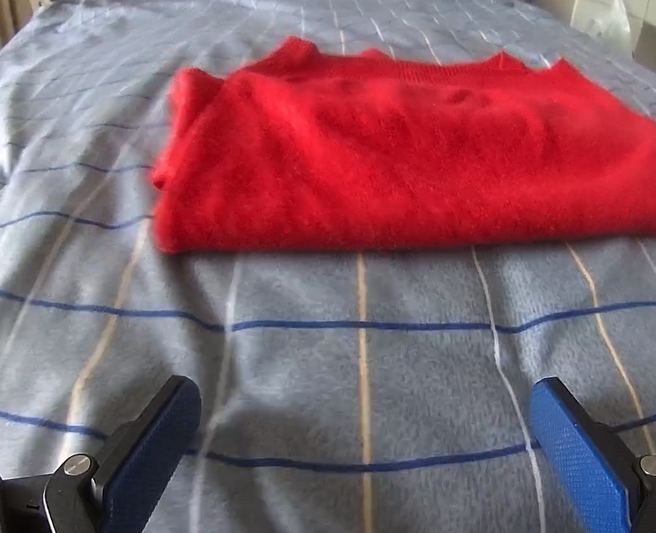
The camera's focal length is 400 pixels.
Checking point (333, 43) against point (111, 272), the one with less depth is point (111, 272).
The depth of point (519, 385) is 11.4 cm.
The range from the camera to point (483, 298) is 13.8 cm.
